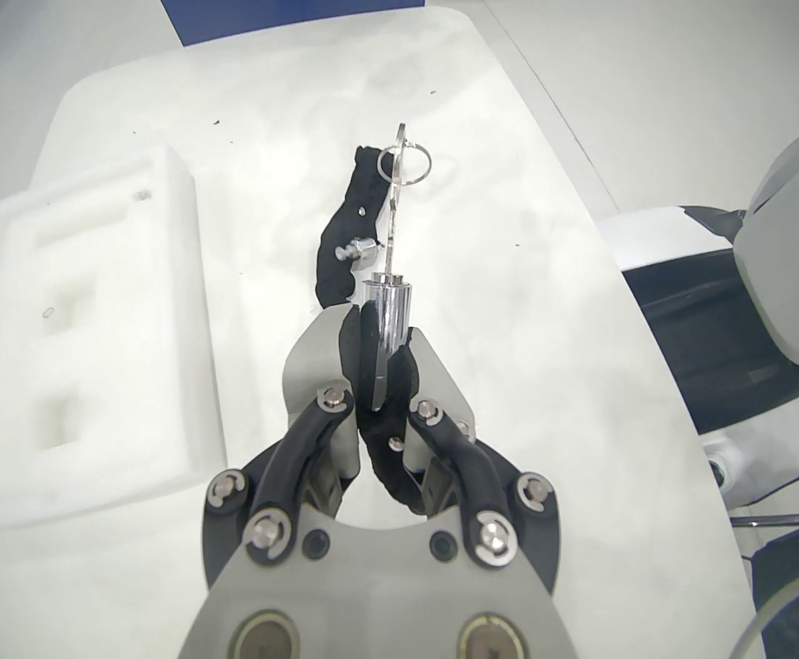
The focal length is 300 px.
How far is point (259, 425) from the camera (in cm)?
22.3
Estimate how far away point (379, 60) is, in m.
0.368
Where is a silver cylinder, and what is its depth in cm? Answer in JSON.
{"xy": [384, 332], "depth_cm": 11.5}
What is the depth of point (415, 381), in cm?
9.9
